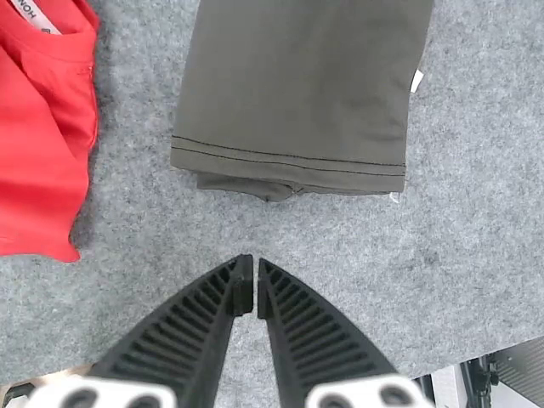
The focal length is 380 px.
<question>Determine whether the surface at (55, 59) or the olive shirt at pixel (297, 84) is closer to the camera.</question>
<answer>the surface at (55, 59)</answer>
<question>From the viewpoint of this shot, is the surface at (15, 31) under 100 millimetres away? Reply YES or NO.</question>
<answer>NO</answer>
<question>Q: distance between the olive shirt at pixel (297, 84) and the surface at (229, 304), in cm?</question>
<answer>18.0 centimetres</answer>
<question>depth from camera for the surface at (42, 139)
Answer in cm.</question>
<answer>22.8 centimetres</answer>
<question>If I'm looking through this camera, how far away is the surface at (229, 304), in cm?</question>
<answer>11.3 centimetres</answer>
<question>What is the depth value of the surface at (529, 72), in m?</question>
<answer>0.312 metres</answer>
